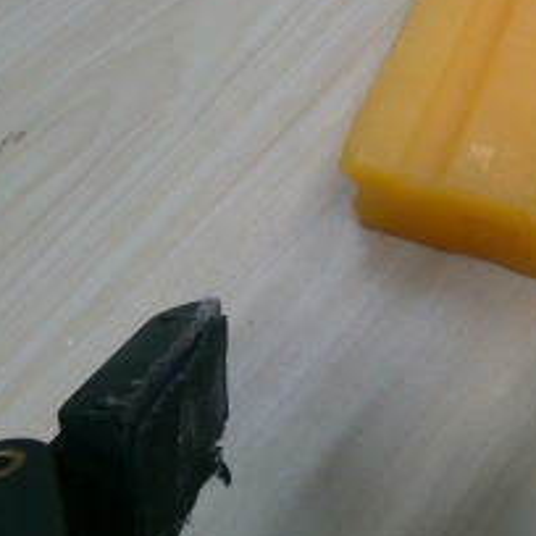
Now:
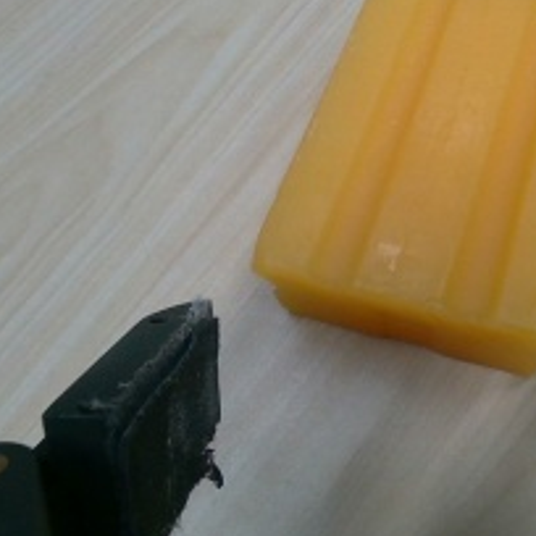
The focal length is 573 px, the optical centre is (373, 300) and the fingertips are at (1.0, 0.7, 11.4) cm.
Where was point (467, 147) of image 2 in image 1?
out of view
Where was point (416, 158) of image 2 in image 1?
[507, 69]
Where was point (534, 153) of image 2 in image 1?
out of view
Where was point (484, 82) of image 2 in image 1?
out of view
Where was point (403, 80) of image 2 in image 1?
out of view
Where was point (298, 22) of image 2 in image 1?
out of view
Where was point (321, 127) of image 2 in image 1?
[412, 37]
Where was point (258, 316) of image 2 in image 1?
[329, 228]
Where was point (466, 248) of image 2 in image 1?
out of view
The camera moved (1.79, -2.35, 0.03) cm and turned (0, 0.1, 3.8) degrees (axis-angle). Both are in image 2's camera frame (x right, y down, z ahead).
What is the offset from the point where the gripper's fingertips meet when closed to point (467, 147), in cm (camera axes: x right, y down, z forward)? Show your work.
Match in image 1: out of view, so can't triangulate
Depth by eye ≈ 13.3 cm
Right of the camera = (x − centre x) × depth ÷ focal length = (467 − 373) × 13.3 ÷ 573 = 2.2 cm
Down from the camera = (y − centre y) × depth ÷ focal length = (147 − 300) × 13.3 ÷ 573 = -3.6 cm
From the fingertips = (right, down, depth) − fingertips = (2.2, -3.6, 13.3) − (1.0, 0.7, 11.4) = (1.2, -4.3, 1.9) cm
Is that point where the fingertips would close? no
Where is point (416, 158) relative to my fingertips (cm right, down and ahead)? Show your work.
Match in image 1: (507, 69)
Lens distortion: small
Without the rotation = (507, 69) rotated by (0, -0.1, -3.8) degrees = (490, 61)
Parallax in y = 61 − 158 = -97 px
Pixels from centre = 61 − 300 = -239 px
Depth = (focal length × move down − pixels from centre × move ahead) ÷ parallax = (573 × (-2.35) − (-239) × 0.03) ÷ (-97) = (-1346.55 − (-7.17)) ÷ (-97) = -1339.38 ÷ (-97) = 13.8 cm
Right of the camera = (x − centre x) × depth ÷ focal length = (416 − 373) × 13.8 ÷ 573 = 1.0 cm
Down from the camera = (y − centre y) × depth ÷ focal length = (158 − 300) × 13.8 ÷ 573 = -3.4 cm
From the fingertips = (right, down, depth) − fingertips = (1.0, -3.4, 13.8) − (1.0, 0.7, 11.4) = (0.0, -4.1, 2.4) cm
Is that point where the fingertips would close? no
